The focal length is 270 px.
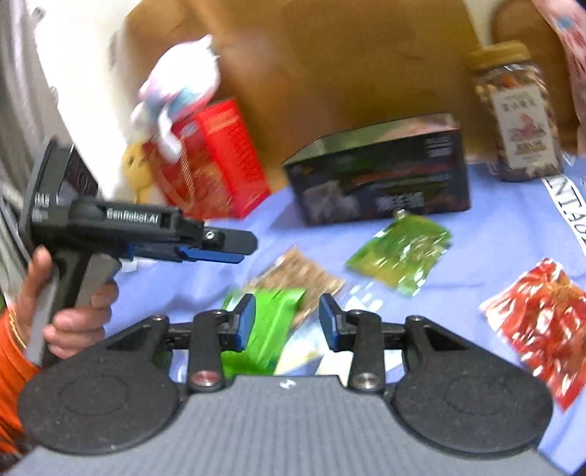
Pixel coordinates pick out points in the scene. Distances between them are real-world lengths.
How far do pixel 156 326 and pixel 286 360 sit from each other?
11.2 centimetres

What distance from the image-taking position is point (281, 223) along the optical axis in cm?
36.5

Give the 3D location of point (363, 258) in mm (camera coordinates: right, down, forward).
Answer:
(67, 18, 229)

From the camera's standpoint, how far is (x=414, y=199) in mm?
253

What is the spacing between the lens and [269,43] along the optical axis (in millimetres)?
352

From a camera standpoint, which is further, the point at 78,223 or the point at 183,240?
the point at 183,240

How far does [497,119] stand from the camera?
0.210m

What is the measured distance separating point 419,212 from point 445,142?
79mm

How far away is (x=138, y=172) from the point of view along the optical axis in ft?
1.638

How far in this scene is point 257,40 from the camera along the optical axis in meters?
0.357

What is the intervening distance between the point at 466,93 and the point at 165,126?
1.453 ft

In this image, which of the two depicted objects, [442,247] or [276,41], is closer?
[442,247]

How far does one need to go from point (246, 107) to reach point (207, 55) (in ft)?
0.396

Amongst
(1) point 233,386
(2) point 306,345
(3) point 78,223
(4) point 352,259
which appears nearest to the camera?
(1) point 233,386

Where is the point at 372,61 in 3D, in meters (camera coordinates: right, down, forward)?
(0.112, -0.230, 0.290)

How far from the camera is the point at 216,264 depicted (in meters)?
0.333

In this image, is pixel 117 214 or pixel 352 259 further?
pixel 352 259

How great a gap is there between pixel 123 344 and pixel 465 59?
15.23 inches

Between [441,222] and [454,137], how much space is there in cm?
8.2

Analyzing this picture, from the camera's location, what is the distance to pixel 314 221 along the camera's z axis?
32.5cm

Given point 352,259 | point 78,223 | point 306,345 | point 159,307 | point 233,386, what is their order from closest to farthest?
point 233,386 → point 78,223 → point 306,345 → point 352,259 → point 159,307

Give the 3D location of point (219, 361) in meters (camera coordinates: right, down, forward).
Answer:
(-0.018, 0.033, 0.065)

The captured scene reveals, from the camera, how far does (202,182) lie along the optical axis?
448 millimetres
